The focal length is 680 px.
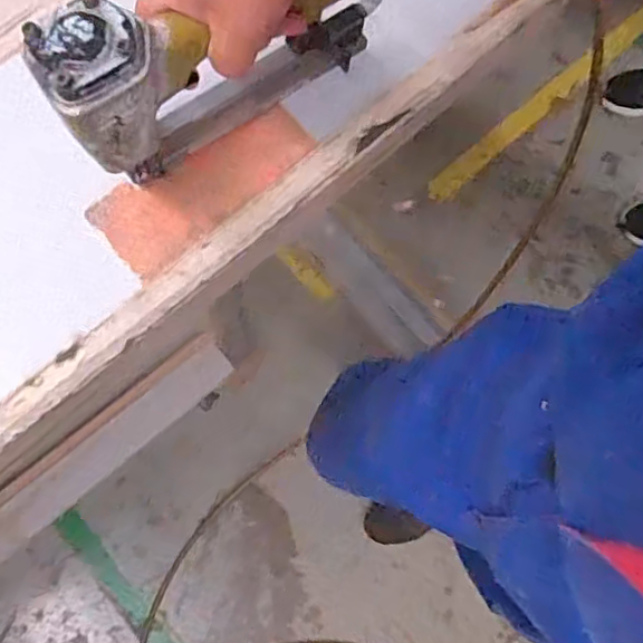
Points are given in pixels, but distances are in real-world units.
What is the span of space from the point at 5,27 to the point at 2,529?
70.1 centimetres

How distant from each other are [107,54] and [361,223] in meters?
1.098

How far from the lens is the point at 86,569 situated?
49.45 inches

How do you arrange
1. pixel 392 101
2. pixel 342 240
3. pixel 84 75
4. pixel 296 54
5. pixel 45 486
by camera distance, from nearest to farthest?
pixel 84 75, pixel 296 54, pixel 392 101, pixel 45 486, pixel 342 240

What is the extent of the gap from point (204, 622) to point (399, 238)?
0.844m

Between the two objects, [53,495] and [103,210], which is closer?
[103,210]

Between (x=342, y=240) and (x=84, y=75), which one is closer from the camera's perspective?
(x=84, y=75)

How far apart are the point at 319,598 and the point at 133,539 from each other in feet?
1.199

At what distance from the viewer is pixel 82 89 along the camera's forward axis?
34.5cm

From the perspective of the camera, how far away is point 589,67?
156.0 cm

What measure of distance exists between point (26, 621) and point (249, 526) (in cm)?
45.3

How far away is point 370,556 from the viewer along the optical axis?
130.0 centimetres

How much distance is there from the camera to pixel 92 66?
34.3cm

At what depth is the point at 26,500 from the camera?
3.194 ft

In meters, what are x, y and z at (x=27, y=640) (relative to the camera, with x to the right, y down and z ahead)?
(-0.549, 0.594, 1.242)

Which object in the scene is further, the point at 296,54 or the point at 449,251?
the point at 449,251

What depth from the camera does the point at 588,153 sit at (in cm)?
155.1

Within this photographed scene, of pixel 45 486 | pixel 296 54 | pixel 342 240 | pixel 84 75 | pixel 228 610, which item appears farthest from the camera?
pixel 342 240

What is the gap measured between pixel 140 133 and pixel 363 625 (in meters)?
1.123

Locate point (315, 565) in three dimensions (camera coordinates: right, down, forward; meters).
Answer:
(-0.014, 0.457, 1.285)

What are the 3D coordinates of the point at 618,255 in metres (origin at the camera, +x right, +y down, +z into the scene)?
(0.639, -0.145, 1.516)

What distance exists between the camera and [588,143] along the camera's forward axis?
5.097 feet

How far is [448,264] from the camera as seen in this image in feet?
4.752
